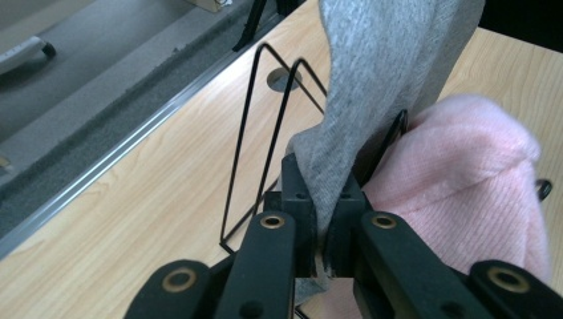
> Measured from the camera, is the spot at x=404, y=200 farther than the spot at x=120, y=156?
No
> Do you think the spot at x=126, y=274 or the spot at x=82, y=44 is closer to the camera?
spot at x=126, y=274
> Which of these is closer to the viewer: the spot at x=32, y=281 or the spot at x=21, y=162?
spot at x=32, y=281
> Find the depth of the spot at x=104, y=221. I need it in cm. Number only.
31.3
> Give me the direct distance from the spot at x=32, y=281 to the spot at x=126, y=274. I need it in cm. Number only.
9.6
